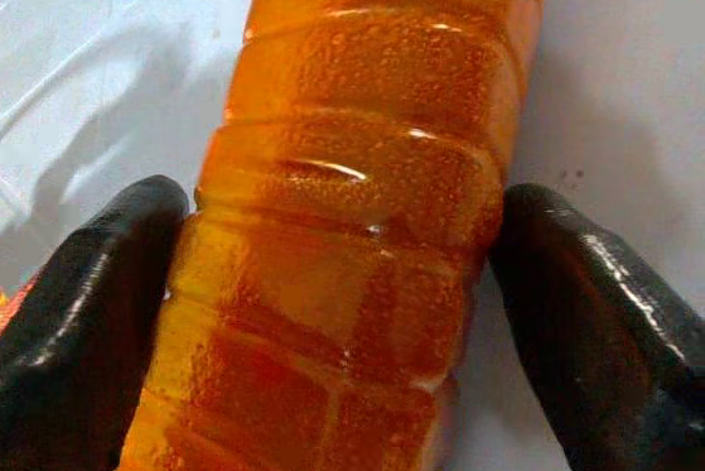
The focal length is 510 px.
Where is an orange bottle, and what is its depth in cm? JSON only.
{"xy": [342, 229], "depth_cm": 6.9}
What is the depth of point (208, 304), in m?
0.074
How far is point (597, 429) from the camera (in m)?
0.065
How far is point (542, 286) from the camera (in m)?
0.076
